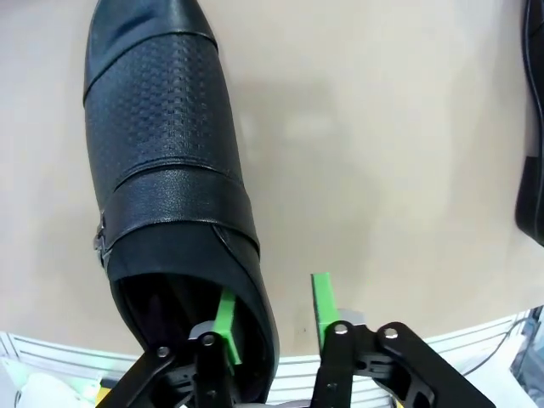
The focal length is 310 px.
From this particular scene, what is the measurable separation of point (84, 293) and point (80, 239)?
4.8cm

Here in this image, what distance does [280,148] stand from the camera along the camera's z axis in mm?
192

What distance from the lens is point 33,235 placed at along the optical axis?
189 millimetres

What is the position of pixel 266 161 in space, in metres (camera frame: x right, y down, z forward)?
(-0.005, -0.030, 0.194)

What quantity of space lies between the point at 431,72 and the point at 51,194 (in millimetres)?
288

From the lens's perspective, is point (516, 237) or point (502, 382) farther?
point (502, 382)

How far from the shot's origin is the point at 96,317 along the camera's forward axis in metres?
0.214

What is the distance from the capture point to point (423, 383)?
0.073 m

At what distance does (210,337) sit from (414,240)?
178 mm

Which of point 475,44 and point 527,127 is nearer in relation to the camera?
point 475,44

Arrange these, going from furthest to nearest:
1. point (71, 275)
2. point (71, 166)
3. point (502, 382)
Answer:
1. point (502, 382)
2. point (71, 275)
3. point (71, 166)

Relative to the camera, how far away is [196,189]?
0.116 metres

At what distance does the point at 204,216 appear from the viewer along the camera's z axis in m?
0.112

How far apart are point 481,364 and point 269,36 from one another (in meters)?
0.631

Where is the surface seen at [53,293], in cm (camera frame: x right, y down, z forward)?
(-18.5, 7.1, 20.4)

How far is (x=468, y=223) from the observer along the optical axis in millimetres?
223

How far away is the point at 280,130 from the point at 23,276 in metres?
0.244

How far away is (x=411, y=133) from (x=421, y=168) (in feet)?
0.088

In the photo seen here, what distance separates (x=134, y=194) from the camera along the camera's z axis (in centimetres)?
11.4

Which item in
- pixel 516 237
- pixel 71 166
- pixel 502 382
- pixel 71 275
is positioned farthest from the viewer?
pixel 502 382

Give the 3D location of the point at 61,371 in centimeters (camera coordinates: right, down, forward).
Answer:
(-37.0, 28.2, 39.1)

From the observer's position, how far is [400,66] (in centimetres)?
18.4

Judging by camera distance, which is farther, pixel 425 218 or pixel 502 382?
pixel 502 382
